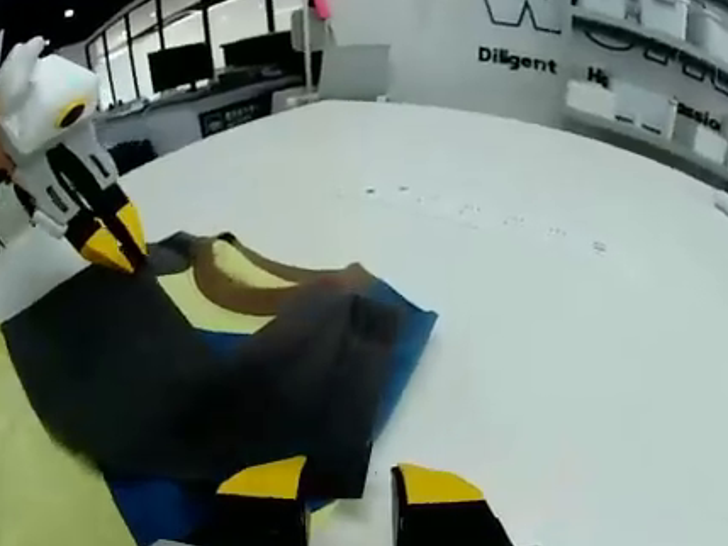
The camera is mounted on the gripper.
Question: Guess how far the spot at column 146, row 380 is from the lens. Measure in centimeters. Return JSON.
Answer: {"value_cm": 15.8}

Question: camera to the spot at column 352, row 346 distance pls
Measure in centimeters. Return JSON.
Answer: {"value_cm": 17.1}

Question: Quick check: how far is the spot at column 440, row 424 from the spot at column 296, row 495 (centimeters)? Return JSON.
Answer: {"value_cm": 9.0}

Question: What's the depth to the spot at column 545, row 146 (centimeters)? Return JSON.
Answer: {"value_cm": 55.8}

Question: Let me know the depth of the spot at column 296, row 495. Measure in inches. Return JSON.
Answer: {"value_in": 3.0}

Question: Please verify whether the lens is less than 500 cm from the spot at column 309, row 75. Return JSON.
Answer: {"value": true}

